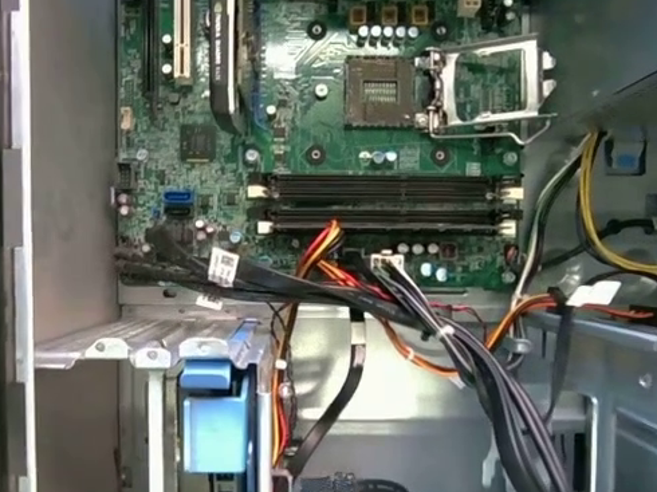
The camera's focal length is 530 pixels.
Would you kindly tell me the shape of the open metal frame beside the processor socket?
Roughly rectangular
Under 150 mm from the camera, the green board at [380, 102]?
nope
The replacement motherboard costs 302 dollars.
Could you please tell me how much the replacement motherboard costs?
302 dollars
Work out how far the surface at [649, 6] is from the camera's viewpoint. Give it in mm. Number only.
231
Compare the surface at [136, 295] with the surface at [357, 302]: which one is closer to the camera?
surface at [357, 302]
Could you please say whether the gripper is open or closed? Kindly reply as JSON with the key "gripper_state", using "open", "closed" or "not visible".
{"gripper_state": "not visible"}
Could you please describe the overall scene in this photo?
The photo looks into an open metal computer case with a green motherboard at the top, which has an open processor socket and long dark memory slots. Bundles of black cables and some orange, red and yellow wires run across the middle. Below them are bare metal panels and a bright blue plastic part at the lower left.
